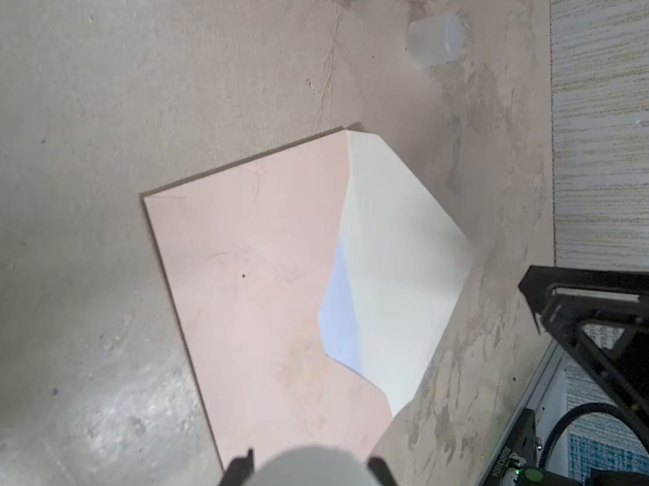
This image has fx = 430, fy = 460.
(1) The small translucent cap and the letter: which one is nearer to the camera?
Solution: The letter, it seems.
(2) is the small translucent cap thinner than 1cm across
Solution: no
(3) Please tell me the depth of the pale pink envelope as seen from the camera. Use centimeters.
Solution: About 16.8cm from the camera.
